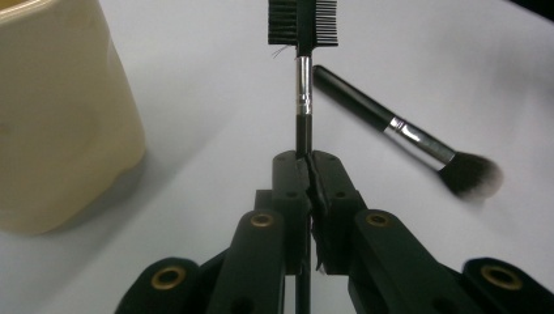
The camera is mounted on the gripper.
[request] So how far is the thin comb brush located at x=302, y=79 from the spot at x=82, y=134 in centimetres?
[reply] 9.5
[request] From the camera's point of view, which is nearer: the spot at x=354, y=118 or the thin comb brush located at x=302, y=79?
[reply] thin comb brush located at x=302, y=79
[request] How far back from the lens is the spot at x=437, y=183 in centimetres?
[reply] 21.4
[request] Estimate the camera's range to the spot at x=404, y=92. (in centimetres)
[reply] 26.3
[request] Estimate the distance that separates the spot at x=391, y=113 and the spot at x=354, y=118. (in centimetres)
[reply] 2.8
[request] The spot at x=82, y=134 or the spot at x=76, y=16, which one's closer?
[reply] spot at x=76, y=16
